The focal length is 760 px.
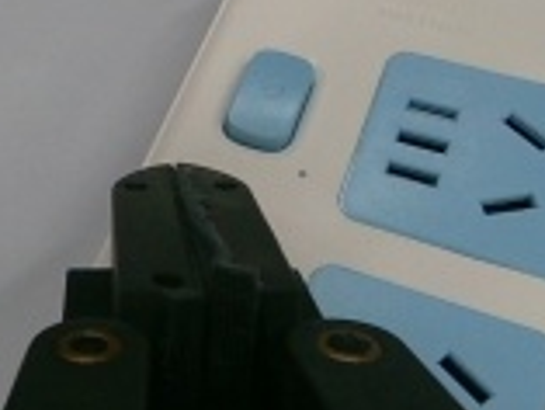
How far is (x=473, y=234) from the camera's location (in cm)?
12.0

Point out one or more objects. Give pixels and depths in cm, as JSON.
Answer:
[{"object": "blue switch", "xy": [272, 95], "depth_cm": 12.9}, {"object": "white power strip", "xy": [442, 158], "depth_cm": 12.7}]

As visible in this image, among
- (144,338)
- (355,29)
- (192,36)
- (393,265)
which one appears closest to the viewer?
(144,338)

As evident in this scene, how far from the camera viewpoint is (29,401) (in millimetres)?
62

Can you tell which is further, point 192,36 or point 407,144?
point 192,36

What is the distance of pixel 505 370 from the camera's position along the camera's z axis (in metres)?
0.11

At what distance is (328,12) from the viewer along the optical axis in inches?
5.56

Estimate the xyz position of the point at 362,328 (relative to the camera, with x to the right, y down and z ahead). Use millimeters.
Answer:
(9, 13, 80)

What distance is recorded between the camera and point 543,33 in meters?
0.14

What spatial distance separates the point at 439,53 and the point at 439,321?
0.05 metres

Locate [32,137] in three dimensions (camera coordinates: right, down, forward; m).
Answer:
(-0.052, -0.015, 0.159)

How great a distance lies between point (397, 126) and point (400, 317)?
0.03m

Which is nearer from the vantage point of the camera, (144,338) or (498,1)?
(144,338)

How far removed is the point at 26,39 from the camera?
17.3 centimetres

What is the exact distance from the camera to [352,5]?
0.14m

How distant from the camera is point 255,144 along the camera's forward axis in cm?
12.6
